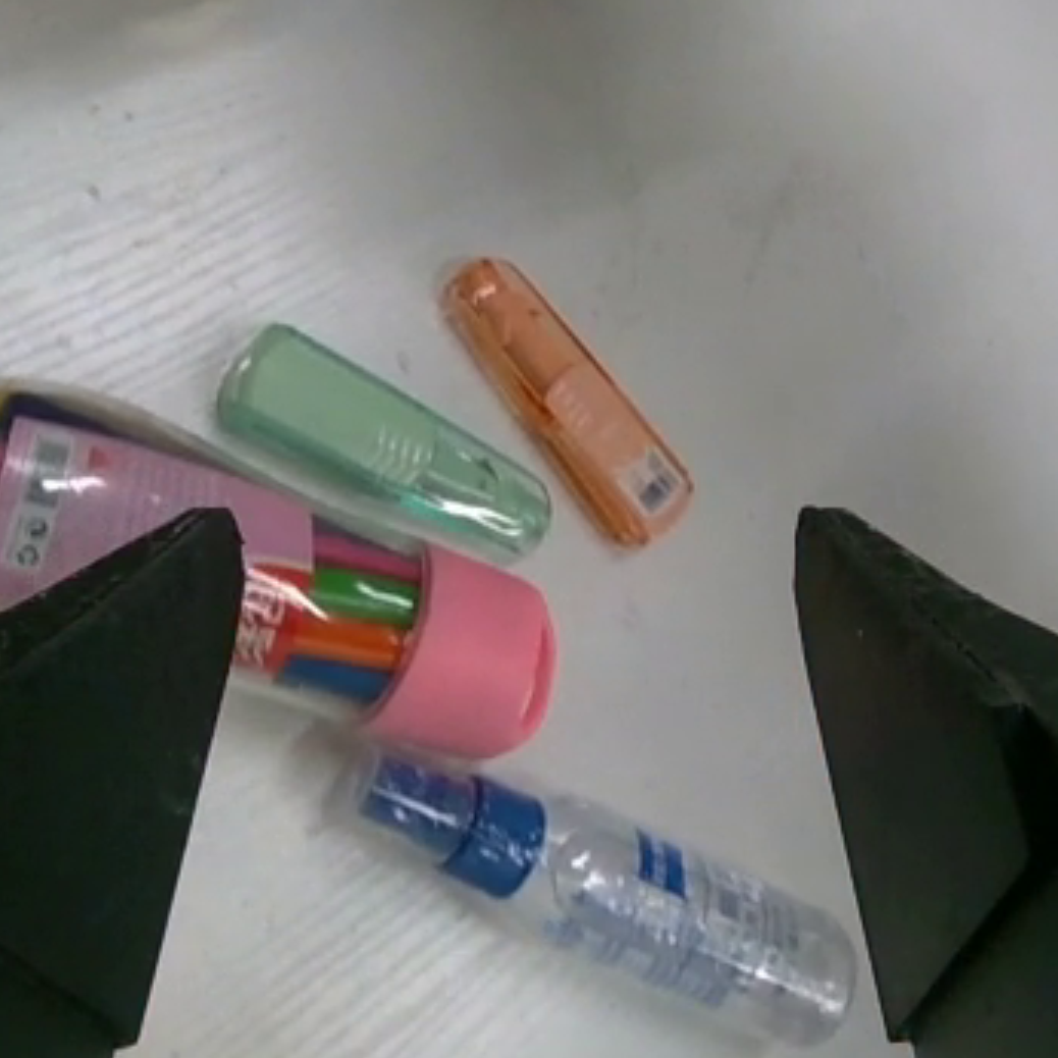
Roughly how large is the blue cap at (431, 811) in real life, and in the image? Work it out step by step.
Real size ≈ 4.0 cm
Edges: (369, 785), (535, 857)
Size in the image = √((535 - 369)² + (857 - 785)²) = 181 px
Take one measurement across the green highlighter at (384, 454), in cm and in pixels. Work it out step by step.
Real size ≈ 8.5 cm
Edges: (233, 367), (538, 543)
Size in the image = √((538 - 233)² + (543 - 367)²) = 352 px
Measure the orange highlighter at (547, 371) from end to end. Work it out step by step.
Real size ≈ 8.6 cm
Edges: (466, 264), (666, 530)
Size in the image = √((666 - 466)² + (530 - 264)²) = 333 px
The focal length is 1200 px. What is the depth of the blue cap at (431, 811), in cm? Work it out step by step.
Distance from the camera = focal length · real size / size in the image = 1200 · 4.0 / 181 = 26.5 cm
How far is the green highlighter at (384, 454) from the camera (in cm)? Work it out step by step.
Distance from the camera = focal length · real size / size in the image = 1200 · 8.5 / 352 = 29.0 cm
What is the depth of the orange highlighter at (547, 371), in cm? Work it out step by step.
Distance from the camera = focal length · real size / size in the image = 1200 · 8.6 / 333 = 31.0 cm
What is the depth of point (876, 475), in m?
0.367
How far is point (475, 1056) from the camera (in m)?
0.268
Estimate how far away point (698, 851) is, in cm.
28.4
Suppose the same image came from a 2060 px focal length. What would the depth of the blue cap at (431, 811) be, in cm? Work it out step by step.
Distance from the camera = focal length · real size / size in the image = 2060 · 4.0 / 181 = 45.5 cm
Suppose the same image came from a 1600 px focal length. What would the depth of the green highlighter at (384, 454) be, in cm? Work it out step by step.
Distance from the camera = focal length · real size / size in the image = 1600 · 8.5 / 352 = 38.6 cm
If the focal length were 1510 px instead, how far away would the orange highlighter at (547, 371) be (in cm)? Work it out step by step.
Distance from the camera = focal length · real size / size in the image = 1510 · 8.6 / 333 = 39.0 cm
